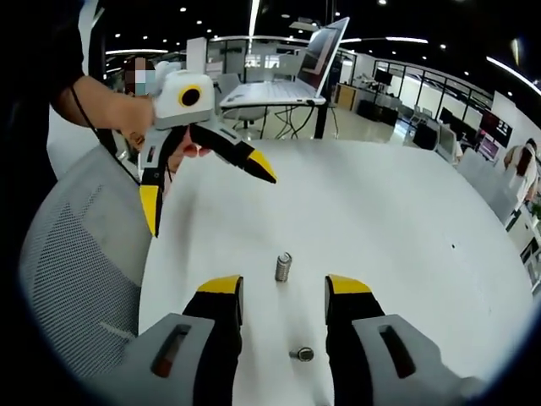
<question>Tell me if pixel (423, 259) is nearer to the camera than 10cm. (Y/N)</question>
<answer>N</answer>
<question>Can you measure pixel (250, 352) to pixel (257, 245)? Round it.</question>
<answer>Roughly 15cm</answer>
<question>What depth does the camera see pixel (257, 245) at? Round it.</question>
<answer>Roughly 26cm</answer>
